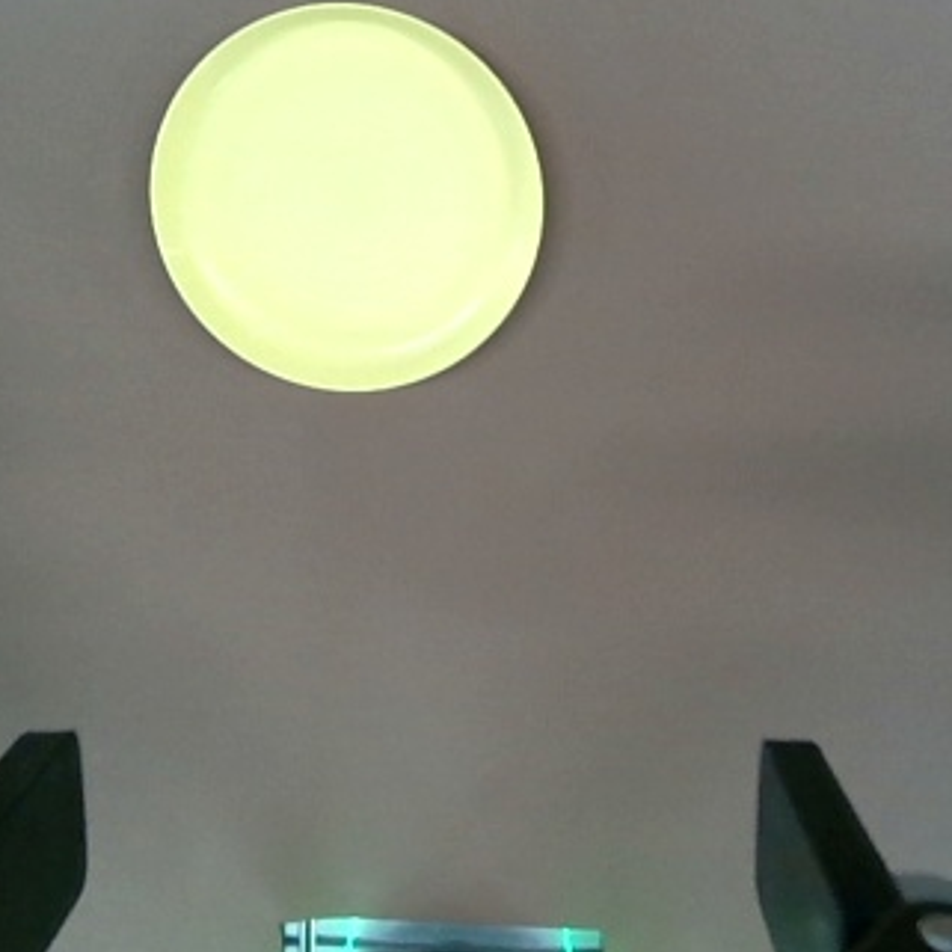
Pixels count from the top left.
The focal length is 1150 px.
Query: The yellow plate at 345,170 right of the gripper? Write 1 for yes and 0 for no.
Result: 0
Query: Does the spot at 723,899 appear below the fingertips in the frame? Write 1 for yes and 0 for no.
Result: 1.
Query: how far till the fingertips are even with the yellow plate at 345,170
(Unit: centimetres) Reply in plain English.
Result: The along-axis distance from the fingertips to the yellow plate at 345,170 works out to 39.9 centimetres.
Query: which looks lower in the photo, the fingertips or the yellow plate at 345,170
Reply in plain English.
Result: The fingertips are lower in the photo.
